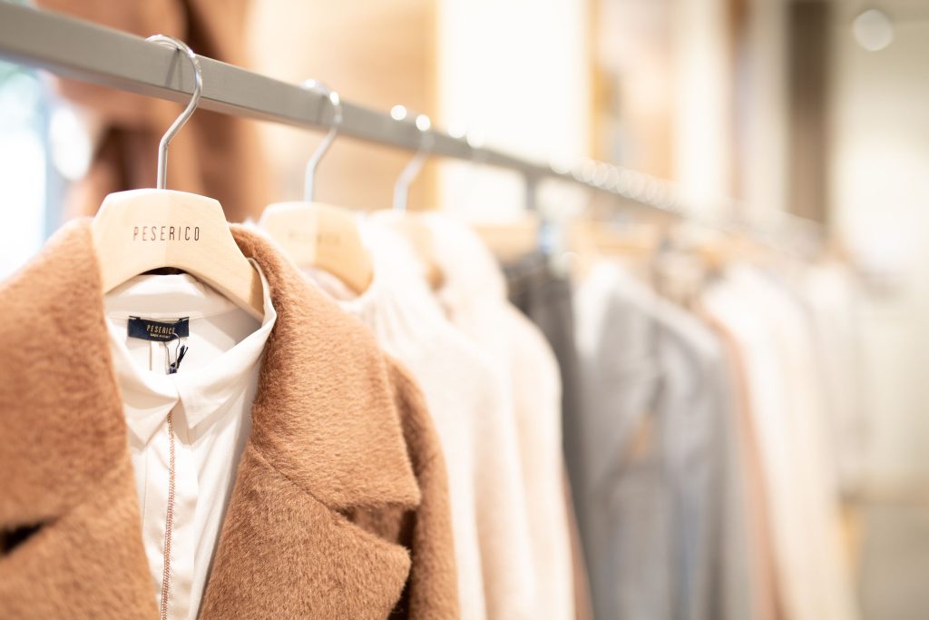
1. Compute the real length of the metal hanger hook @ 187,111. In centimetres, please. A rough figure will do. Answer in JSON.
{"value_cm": 11}
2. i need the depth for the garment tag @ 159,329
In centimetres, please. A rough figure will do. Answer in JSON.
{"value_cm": 95}
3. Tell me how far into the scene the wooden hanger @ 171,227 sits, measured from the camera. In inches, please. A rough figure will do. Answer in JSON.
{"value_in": 35}
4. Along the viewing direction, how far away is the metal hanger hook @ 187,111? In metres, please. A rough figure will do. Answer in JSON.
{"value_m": 0.87}
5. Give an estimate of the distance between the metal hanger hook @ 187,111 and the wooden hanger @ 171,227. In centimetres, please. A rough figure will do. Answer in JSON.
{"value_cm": 9}
